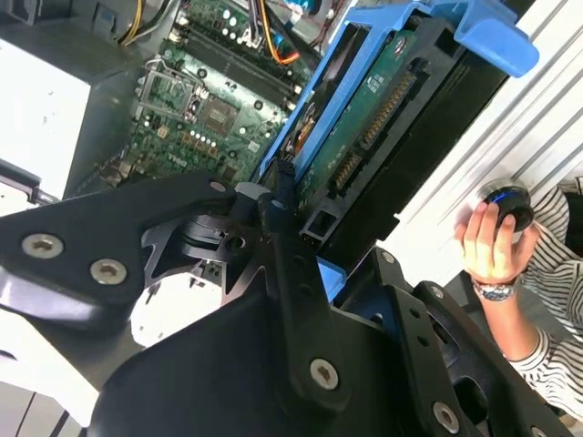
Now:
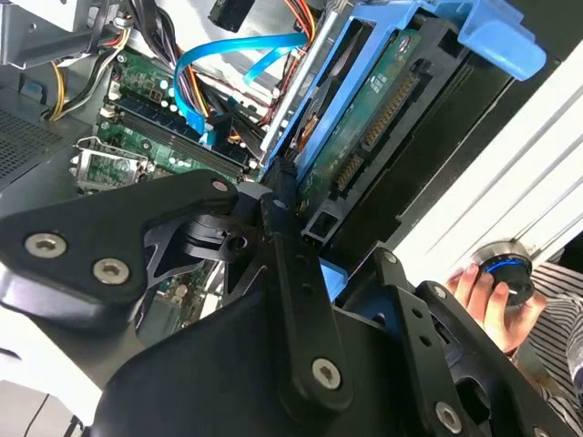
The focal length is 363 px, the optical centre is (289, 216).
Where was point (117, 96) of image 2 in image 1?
[186, 21]
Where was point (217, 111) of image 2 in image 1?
[275, 33]
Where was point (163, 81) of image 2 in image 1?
[226, 11]
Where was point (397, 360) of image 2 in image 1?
on the gripper
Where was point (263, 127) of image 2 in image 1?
[315, 47]
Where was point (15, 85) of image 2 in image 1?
[90, 13]
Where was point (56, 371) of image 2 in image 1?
on the gripper
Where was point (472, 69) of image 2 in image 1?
moved
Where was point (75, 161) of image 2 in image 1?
[141, 82]
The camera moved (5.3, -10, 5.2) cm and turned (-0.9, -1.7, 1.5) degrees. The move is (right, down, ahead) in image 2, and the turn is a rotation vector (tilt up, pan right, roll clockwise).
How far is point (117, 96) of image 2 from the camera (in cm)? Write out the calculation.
In image 1: (186, 21)
Lens distortion: small
Corrected for the turn = (186, 21) rotated by (0.9, 1.7, -1.5) degrees = (192, 18)
Disparity in y = 18 - 96 = -78 px
Pixels from centre = 18 - 216 = -198 px
Depth = (focal length * move down - pixels from centre * move ahead) / disparity = (363 * (-10) - (-198) * 5.2) / (-78) = (-3630 - (-1029.6)) / (-78) = -2600.4 / (-78) = 33.3 cm
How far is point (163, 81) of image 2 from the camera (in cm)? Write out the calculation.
In image 1: (226, 11)
Lens distortion: small
Corrected for the turn = (226, 11) rotated by (0.9, 1.7, -1.5) degrees = (231, 6)
Disparity in y = 6 - 81 = -75 px
Pixels from centre = 6 - 216 = -210 px
Depth = (focal length * move down - pixels from centre * move ahead) / disparity = (363 * (-10) - (-210) * 5.2) / (-75) = (-3630 - (-1092)) / (-75) = -2538 / (-75) = 33.8 cm
